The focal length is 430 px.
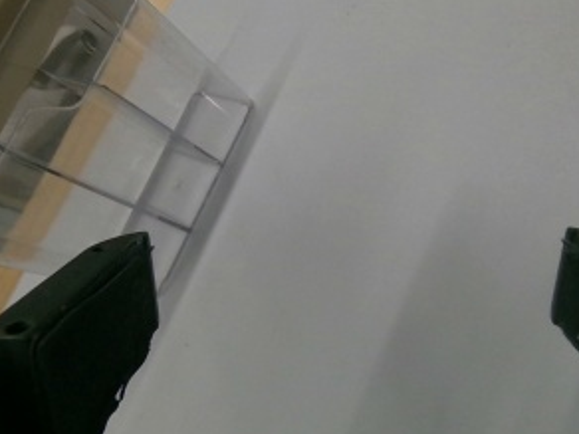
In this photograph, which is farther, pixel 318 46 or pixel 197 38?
pixel 197 38

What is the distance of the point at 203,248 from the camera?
0.778 ft

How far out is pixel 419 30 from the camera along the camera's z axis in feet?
0.689

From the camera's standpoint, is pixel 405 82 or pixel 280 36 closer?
pixel 405 82

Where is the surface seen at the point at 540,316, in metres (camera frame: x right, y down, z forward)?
(0.087, 0.034, 0.144)

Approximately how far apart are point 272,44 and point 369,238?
0.479ft

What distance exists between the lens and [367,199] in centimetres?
19.4

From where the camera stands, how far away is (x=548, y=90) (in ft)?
0.550

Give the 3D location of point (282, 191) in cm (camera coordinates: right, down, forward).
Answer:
(-0.3, -1.3, 22.2)

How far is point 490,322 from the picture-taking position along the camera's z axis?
151mm

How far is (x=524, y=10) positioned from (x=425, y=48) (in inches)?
1.74

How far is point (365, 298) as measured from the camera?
0.588 ft

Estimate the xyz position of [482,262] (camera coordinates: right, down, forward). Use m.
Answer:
(0.073, 0.017, 0.159)

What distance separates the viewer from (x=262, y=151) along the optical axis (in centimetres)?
23.8

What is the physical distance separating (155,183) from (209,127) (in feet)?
0.148

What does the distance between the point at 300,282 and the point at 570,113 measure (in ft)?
0.427

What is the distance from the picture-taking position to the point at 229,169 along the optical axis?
24.7cm

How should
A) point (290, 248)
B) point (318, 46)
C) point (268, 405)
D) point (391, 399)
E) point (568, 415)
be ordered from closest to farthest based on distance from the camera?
1. point (568, 415)
2. point (391, 399)
3. point (268, 405)
4. point (290, 248)
5. point (318, 46)

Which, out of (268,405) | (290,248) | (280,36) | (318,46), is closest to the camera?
(268,405)

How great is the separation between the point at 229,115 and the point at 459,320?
173mm

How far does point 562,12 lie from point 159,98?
0.605ft

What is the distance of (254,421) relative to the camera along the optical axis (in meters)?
0.188

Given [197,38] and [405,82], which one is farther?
[197,38]
